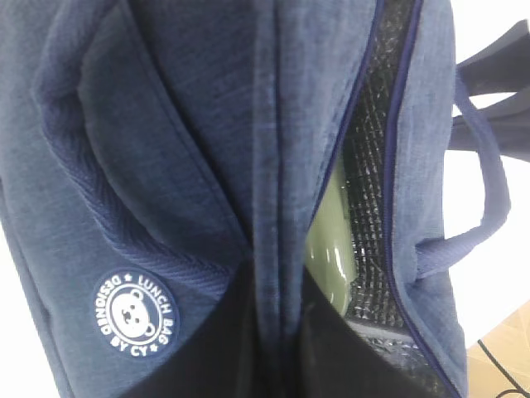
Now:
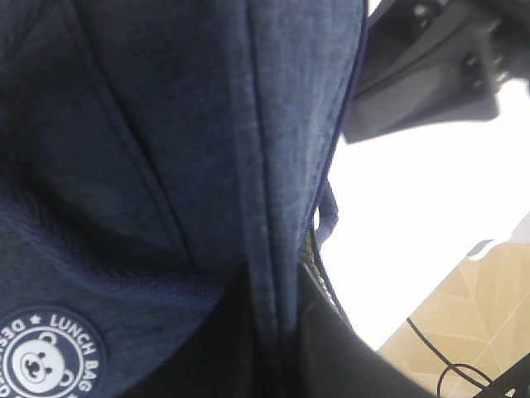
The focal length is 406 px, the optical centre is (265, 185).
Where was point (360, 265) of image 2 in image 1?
[453, 272]
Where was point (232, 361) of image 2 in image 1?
on the gripper
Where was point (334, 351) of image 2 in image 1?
on the gripper
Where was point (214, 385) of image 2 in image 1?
on the gripper
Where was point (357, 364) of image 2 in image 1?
on the gripper
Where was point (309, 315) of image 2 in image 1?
on the gripper
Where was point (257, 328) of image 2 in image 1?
on the gripper
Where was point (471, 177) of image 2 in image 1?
out of view
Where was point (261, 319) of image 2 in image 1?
on the gripper
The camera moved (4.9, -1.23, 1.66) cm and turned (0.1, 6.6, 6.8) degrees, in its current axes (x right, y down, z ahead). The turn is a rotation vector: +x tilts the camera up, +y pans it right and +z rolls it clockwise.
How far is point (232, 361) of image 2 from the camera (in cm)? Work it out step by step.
Same point in image 1: it moves with the camera, so can't triangulate
Depth ~ 7.1 cm
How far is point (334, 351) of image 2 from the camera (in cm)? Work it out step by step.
Same point in image 1: it moves with the camera, so can't triangulate
Depth ~ 7.4 cm
